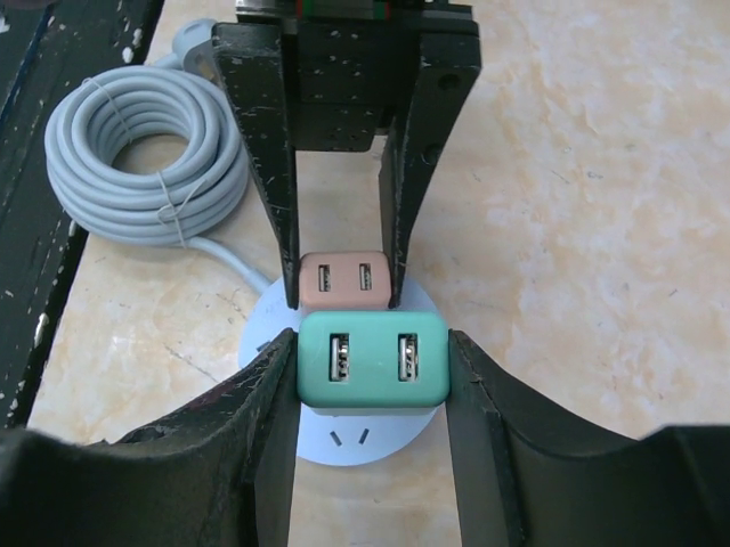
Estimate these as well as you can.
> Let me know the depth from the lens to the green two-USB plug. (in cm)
12.9 cm
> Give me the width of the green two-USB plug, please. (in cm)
2.5 cm
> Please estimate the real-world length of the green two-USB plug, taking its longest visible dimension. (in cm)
3.9 cm
